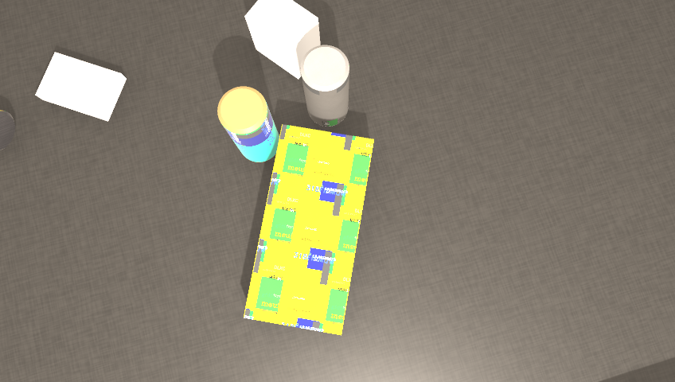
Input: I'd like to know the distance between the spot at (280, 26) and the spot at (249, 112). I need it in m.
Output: 0.13
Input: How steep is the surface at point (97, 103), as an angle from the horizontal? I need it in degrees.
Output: 0
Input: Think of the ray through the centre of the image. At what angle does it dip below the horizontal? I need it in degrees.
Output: 79
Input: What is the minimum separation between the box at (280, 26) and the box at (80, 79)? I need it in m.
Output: 0.17
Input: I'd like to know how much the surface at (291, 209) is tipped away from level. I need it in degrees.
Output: 0
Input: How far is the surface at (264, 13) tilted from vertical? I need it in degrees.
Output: 90
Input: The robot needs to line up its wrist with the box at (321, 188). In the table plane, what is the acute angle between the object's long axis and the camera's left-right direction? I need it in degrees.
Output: 80
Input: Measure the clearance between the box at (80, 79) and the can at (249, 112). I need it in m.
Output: 0.17
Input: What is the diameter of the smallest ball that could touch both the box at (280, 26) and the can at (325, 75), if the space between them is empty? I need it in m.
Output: 0.03
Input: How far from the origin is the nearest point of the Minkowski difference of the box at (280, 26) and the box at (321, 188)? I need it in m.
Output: 0.08
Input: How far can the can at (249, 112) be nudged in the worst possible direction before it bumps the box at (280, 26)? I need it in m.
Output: 0.07
